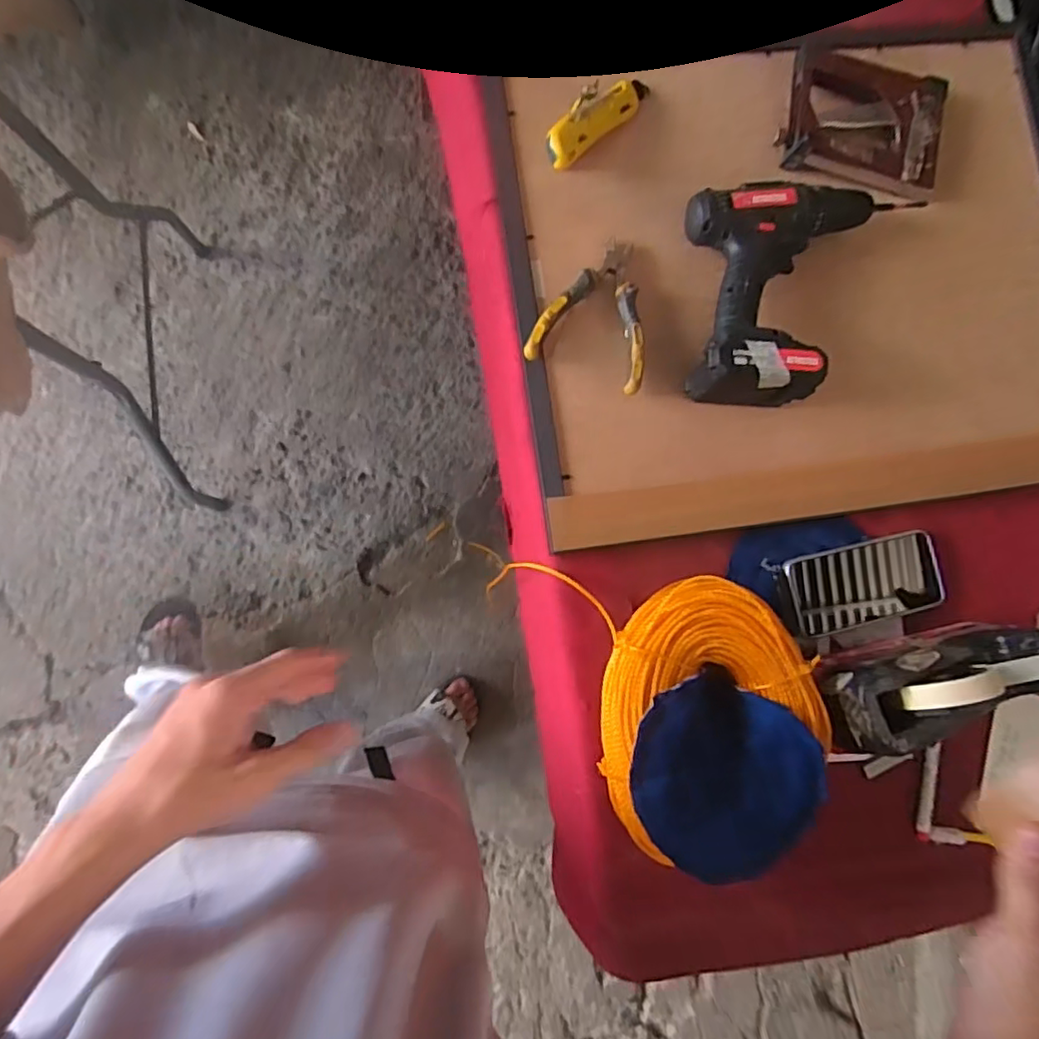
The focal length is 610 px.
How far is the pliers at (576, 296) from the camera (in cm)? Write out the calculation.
Edges: (626, 243), (626, 395)
Real size across the line of sight ≈ 14.3 cm
Size in the image = 395 - 243 = 152 px
Depth = focal length * real size / size in the image = 610 * 14.3 / 152 = 57.4 cm
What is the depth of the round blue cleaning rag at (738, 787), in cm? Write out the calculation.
Edges: (722, 666), (722, 884)
Real size across the line of sight ≈ 16.8 cm
Size in the image = 884 - 666 = 218 px
Depth = focal length * real size / size in the image = 610 * 16.8 / 218 = 47.0 cm
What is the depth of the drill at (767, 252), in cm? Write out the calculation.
Edges: (685, 207), (924, 205)
Real size across the line of sight ≈ 22.6 cm
Size in the image = sqrt((924 - 685)^2 + (207 - 205)^2) = 239 px
Depth = focal length * real size / size in the image = 610 * 22.6 / 239 = 57.7 cm
